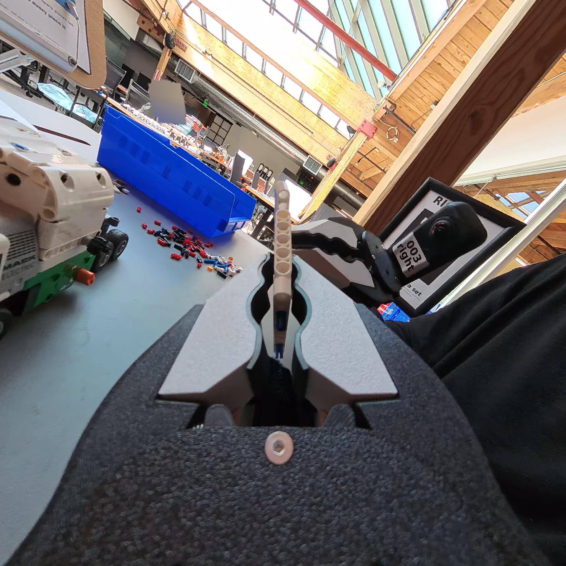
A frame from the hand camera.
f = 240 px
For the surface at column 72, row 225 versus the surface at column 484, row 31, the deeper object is the surface at column 484, row 31.
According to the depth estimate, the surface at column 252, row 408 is 18 centimeters from the camera.
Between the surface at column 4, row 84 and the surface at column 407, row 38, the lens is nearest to the surface at column 4, row 84.
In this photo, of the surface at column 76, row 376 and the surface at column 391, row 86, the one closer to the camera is the surface at column 76, row 376.
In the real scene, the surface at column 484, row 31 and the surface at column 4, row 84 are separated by 579 centimeters, point to point.
